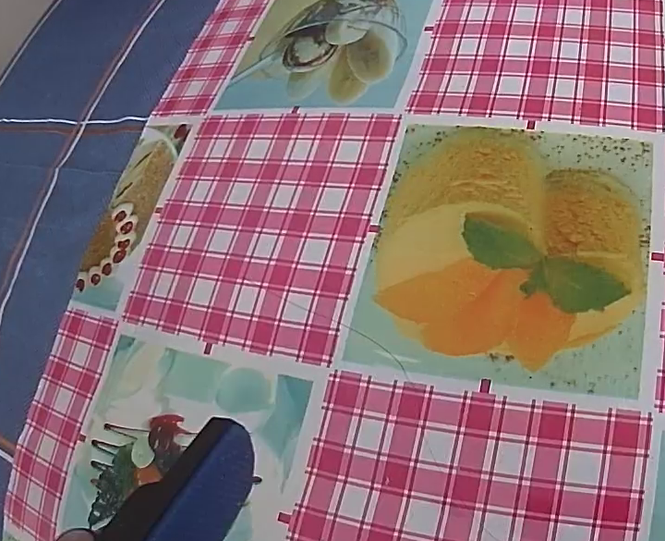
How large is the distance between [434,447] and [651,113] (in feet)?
0.555

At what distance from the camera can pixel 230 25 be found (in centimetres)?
34.6

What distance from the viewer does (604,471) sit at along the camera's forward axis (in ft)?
0.537

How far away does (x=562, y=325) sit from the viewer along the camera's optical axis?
0.191 metres

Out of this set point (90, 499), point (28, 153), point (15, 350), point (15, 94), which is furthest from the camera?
point (15, 94)

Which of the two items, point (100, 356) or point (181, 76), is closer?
point (100, 356)

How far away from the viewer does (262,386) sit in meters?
0.227

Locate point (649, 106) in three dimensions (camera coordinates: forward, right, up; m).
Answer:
(0.215, 0.137, 0.074)

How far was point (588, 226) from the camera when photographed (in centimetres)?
20.3

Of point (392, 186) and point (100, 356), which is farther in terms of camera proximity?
point (100, 356)

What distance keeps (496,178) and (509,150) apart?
0.60 inches

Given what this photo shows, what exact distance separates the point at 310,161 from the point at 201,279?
0.247ft

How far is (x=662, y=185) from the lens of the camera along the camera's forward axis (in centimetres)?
19.8

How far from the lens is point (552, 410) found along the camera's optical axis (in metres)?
0.180

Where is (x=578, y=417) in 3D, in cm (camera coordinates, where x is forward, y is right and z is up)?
(17.5, 8.2, -5.1)

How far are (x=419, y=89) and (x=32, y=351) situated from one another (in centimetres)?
25.3

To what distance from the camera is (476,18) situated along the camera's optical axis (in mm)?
272

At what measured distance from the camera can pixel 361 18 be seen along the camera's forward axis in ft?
0.991

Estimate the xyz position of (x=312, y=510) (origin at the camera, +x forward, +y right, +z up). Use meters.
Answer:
(0.196, -0.011, -0.087)

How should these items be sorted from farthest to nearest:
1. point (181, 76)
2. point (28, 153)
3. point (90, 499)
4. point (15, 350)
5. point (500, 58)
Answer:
point (28, 153) → point (181, 76) → point (15, 350) → point (500, 58) → point (90, 499)

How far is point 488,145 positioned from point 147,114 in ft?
0.708

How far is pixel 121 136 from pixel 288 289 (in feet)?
0.580

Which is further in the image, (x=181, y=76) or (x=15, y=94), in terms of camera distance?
(x=15, y=94)
